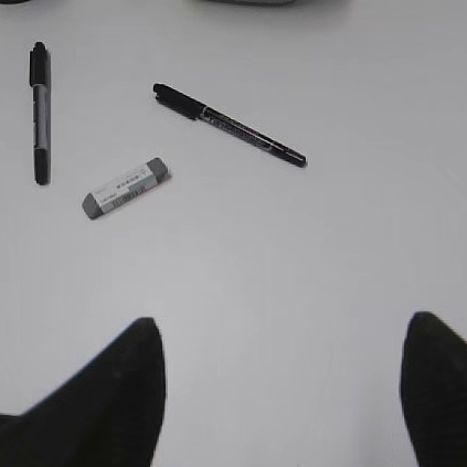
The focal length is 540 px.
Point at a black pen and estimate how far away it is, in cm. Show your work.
Pixel: (169, 96)
Edges: (153, 89), (305, 165)
Span in pixels = √((305 - 153)² + (165 - 89)²) = 170 px
Real span ≈ 13.7 cm
Depth = focal length × real span / span in pixels = 540 × 13.7 / 170 = 43.5 cm
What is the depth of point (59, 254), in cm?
37.4
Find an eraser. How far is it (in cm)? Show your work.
Pixel: (141, 179)
Edges: (85, 210), (166, 165)
Span in pixels = √((166 - 85)² + (210 - 165)²) = 93 px
Real span ≈ 6.5 cm
Depth = focal length × real span / span in pixels = 540 × 6.5 / 93 = 37.7 cm
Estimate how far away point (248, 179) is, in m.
0.401
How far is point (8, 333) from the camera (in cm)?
34.9
